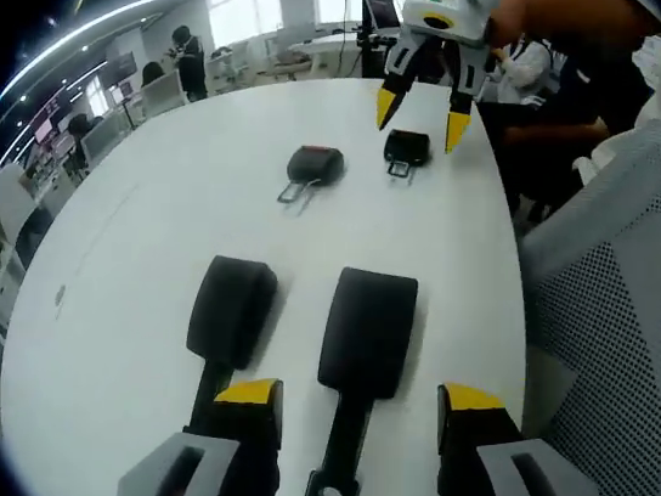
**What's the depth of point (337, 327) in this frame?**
14.2 centimetres.

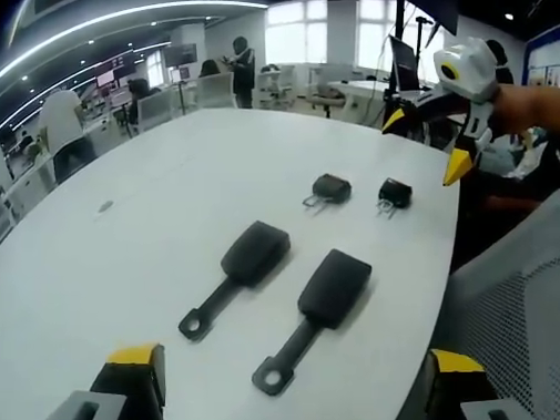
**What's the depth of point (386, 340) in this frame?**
17.8 centimetres.

